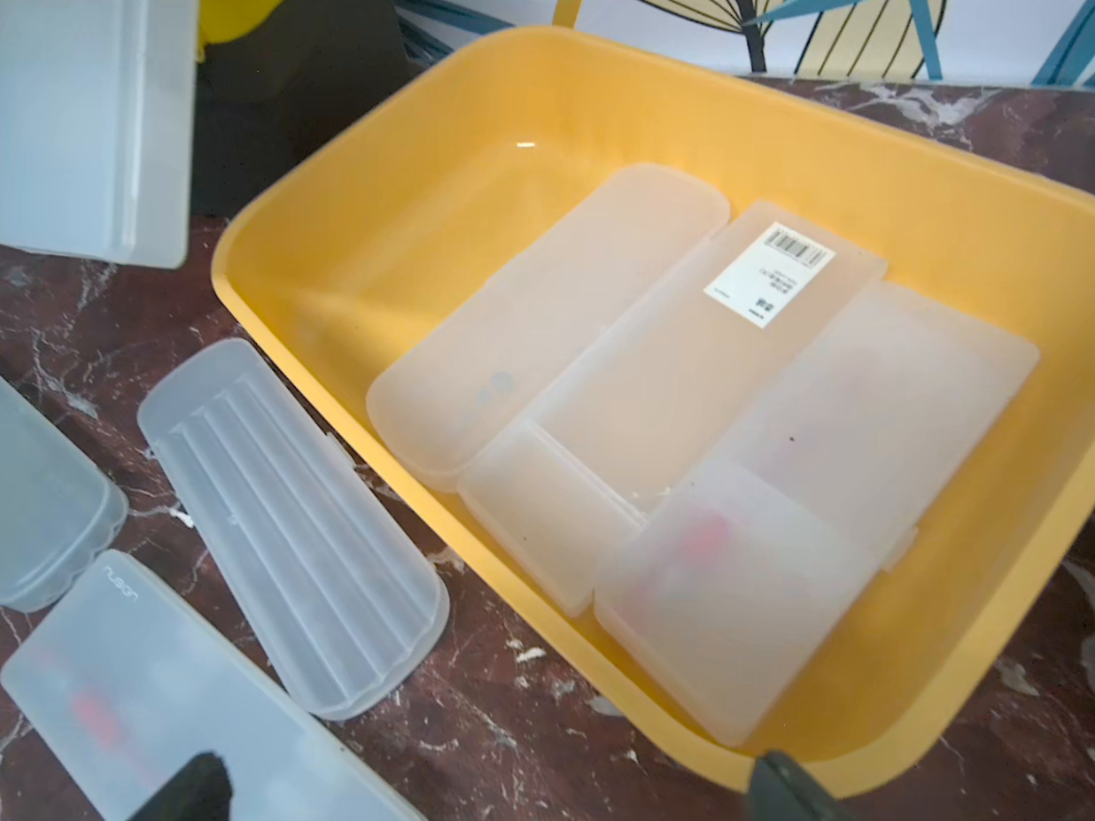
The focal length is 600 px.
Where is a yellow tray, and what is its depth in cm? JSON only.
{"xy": [384, 230], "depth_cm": 37.6}
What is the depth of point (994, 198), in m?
0.237
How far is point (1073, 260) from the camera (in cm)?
22.3
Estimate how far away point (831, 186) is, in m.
0.280
